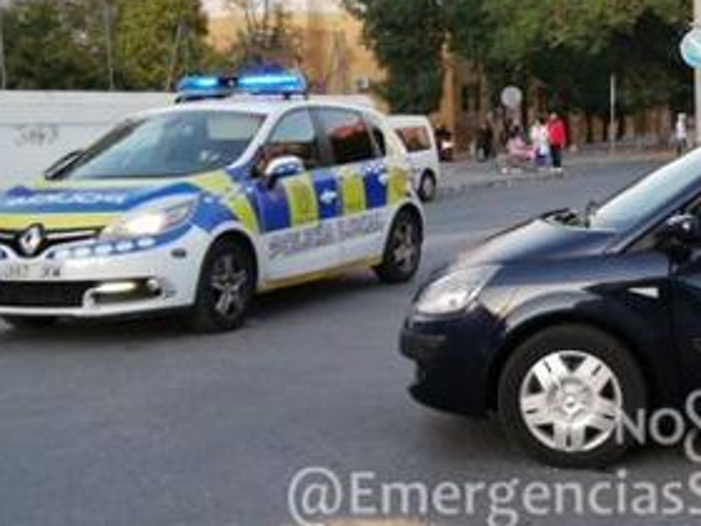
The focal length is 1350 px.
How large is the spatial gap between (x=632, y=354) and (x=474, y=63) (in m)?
51.0

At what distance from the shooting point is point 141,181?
9361 mm

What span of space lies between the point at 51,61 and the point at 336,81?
2258cm

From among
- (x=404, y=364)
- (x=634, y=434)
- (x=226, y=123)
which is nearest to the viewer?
(x=634, y=434)

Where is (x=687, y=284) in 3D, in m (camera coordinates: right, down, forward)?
(1.36, 0.09, 5.34)

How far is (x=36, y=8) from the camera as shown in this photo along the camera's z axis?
127 feet

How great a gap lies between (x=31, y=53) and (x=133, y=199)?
97.6 feet

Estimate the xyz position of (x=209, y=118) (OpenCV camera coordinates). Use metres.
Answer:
(-1.05, -1.07, 10.18)

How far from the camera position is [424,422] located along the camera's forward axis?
6.50 metres

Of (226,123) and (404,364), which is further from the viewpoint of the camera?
(226,123)

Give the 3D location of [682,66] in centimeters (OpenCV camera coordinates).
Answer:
(1312, -779, 5261)

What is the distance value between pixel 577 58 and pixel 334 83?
10.9 metres

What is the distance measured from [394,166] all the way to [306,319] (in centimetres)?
232

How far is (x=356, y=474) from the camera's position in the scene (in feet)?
18.6

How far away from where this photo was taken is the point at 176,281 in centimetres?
891

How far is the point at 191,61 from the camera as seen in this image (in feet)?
145

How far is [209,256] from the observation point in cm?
916

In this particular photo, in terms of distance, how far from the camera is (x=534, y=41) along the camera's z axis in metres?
48.7

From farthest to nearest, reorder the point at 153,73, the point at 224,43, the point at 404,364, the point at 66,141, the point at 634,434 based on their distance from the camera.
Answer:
the point at 224,43 > the point at 153,73 > the point at 66,141 > the point at 404,364 > the point at 634,434

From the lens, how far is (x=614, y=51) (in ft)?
169

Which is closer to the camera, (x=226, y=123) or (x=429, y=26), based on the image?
(x=226, y=123)

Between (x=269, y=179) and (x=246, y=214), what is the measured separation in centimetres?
37

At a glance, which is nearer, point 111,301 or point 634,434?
point 634,434
